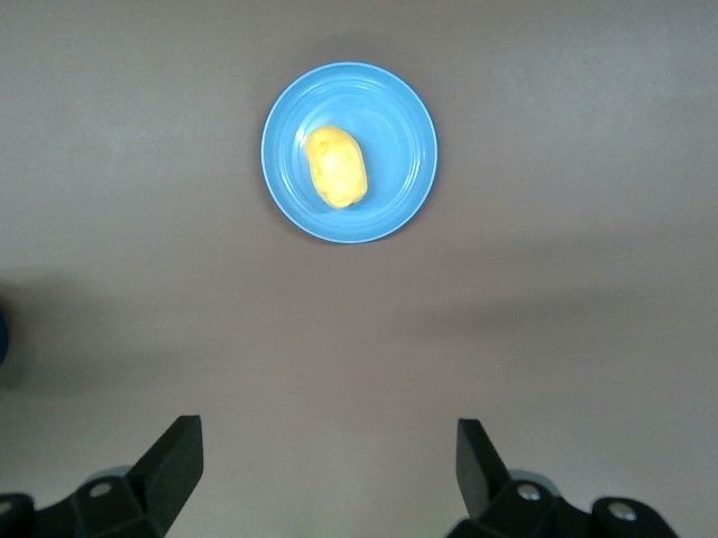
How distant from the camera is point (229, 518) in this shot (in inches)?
23.79

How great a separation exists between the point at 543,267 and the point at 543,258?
0.012m

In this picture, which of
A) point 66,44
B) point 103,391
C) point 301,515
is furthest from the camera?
point 301,515

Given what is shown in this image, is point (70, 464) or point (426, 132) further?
point (70, 464)

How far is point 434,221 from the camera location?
0.530m

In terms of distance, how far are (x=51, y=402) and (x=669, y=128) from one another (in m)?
0.850

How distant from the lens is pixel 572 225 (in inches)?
21.04

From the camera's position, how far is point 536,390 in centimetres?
57.7

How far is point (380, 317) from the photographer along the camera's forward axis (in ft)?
1.811

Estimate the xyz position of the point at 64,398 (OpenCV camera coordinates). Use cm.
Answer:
(-39.0, 16.8, 56.4)

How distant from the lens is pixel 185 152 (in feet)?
1.662

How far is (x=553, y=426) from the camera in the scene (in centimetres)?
58.8

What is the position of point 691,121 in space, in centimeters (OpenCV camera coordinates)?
(39.3, -17.8, 51.3)

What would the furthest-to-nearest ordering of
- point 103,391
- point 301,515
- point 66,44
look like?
point 301,515, point 103,391, point 66,44

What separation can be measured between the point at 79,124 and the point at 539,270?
57.7cm

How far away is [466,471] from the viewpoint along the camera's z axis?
13.3 centimetres

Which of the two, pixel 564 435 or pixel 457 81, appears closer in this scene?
pixel 457 81

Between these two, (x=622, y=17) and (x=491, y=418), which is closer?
(x=622, y=17)

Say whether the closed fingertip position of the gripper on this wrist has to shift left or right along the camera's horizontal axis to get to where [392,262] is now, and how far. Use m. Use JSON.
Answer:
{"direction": "right", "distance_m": 0.048}

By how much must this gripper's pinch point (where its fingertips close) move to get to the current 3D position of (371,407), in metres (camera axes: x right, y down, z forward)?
(0.024, 0.122, 0.412)

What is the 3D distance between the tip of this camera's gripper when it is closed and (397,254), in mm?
385

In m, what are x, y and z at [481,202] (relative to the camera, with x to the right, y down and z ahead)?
(0.145, -0.083, 0.526)

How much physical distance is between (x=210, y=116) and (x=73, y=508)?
0.475 metres

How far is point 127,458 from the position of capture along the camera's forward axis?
583mm

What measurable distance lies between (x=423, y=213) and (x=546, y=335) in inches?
9.01

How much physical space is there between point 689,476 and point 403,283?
0.497m

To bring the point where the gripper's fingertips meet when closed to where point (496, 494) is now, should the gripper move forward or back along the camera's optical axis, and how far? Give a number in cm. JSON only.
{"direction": "back", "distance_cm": 5.6}
